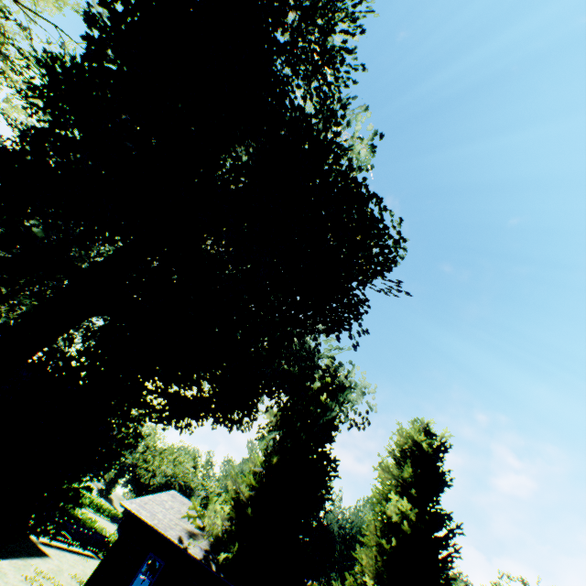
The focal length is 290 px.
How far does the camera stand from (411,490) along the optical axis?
27391 millimetres

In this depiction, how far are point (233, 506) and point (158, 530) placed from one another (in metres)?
4.80

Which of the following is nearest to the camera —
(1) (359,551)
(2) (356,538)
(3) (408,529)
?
(3) (408,529)

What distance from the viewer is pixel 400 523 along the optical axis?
25.6 m

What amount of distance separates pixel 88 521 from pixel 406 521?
113ft

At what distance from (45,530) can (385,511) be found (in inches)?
1136

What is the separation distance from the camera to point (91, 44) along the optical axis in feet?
42.2

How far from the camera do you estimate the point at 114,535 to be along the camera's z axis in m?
32.6

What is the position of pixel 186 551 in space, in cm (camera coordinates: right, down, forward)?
(-551, 1337, 1515)

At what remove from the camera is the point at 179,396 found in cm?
2133

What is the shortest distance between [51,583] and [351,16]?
3242 cm

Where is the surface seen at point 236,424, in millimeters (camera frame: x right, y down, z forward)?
(-3913, 9130, 20359)

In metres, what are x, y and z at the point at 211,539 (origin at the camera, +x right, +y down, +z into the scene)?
(-4.87, 14.84, 17.62)

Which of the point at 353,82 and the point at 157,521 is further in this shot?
the point at 157,521

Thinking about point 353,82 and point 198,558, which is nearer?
point 353,82

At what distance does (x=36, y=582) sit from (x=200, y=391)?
12.6 m

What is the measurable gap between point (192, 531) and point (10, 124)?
30.7m

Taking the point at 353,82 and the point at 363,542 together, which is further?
the point at 363,542

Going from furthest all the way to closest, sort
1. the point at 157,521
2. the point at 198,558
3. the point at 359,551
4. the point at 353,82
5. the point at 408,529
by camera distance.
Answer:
the point at 359,551 → the point at 408,529 → the point at 157,521 → the point at 198,558 → the point at 353,82

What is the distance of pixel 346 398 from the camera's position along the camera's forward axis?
1962 cm

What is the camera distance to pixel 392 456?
105 feet

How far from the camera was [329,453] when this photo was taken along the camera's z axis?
21031mm

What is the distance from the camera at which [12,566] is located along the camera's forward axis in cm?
1542
